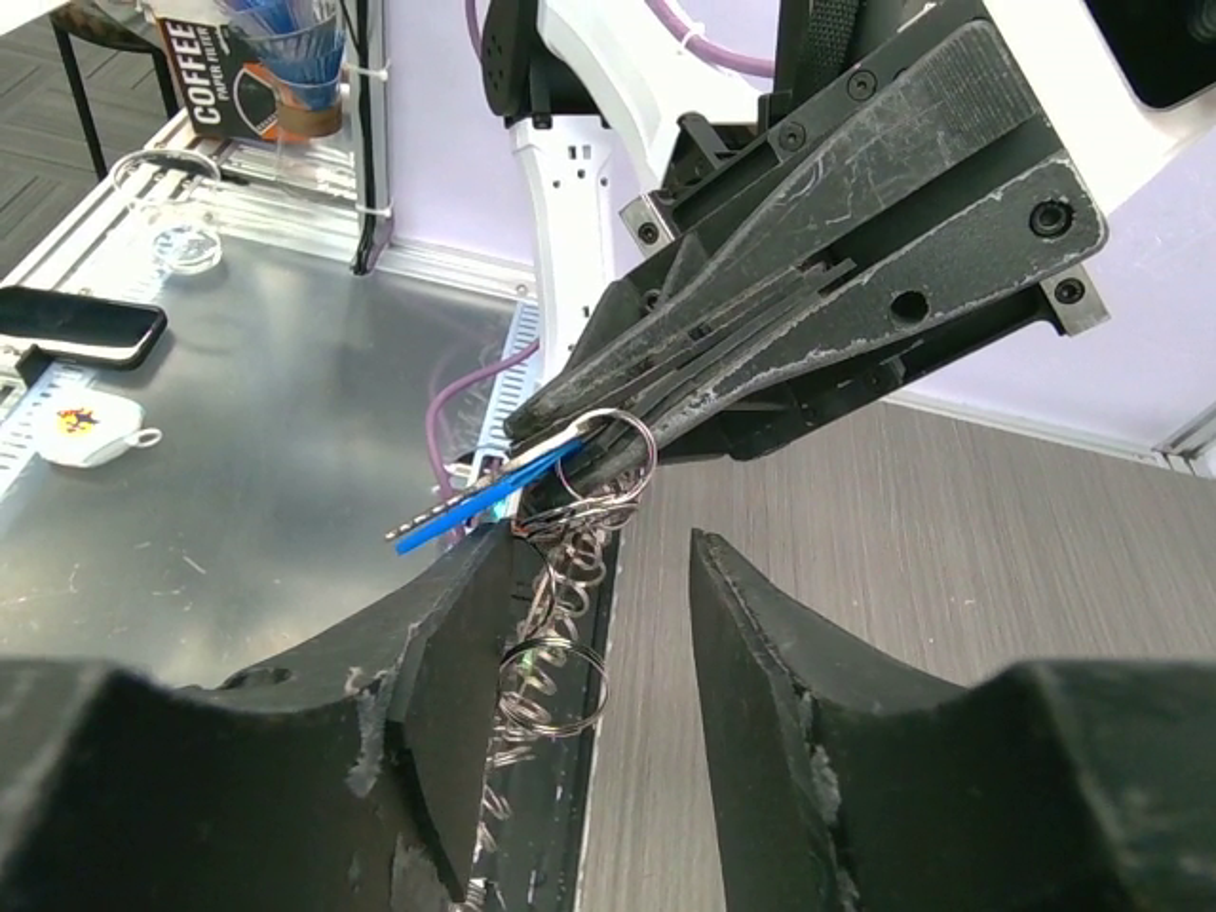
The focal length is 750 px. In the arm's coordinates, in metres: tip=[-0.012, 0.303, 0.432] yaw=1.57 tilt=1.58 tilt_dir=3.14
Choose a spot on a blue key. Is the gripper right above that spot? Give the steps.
Blue key: at (466, 506)
Spot straight below the gripper: (596, 545)
Error right in the picture ≈ -0.026 m
Error up in the picture ≈ -0.007 m (as if seen from straight overhead; perspective puts the point's pixel above the landing spot)
Picture right, in the arm's axes = (cos(yaw), sin(yaw)) = (cos(1.57), sin(1.57)) = (0.001, 1.000)
Picture up, in the arm's axes = (-sin(yaw), cos(yaw)) = (-1.000, 0.001)
Move = error right * picture right + error up * picture up = -0.026 * (0.001, 1.000) + (-0.007) * (-1.000, 0.001) = (0.007, -0.026) m
Target = tip + move = (-0.012, 0.303) + (0.007, -0.026) = (-0.005, 0.277) m
Length of the move = sqrt(0.007^2 + (-0.026)^2) = 0.027 m
Lined up (within 0.02 m)? 0.027 >= 0.02, so no
